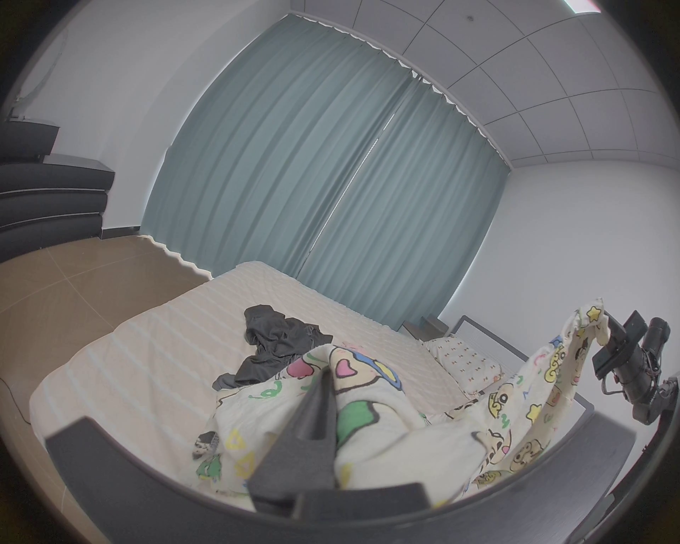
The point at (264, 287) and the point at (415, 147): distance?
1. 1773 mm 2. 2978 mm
1. 1773 mm
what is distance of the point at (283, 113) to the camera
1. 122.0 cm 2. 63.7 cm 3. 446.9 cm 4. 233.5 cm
1. 122.0 cm
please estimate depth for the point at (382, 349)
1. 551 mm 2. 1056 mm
2. 1056 mm
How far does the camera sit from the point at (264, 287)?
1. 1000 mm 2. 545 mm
1. 1000 mm
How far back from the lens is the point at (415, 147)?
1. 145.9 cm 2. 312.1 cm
1. 145.9 cm
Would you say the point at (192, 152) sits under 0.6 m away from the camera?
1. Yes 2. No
2. No
